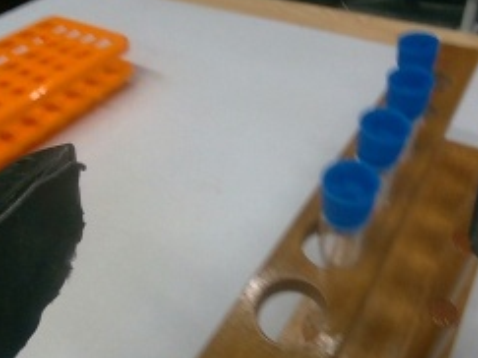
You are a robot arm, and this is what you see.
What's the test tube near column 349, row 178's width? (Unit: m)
Approx. 0.014 m
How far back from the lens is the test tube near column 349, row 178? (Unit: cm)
Approx. 12.5 cm
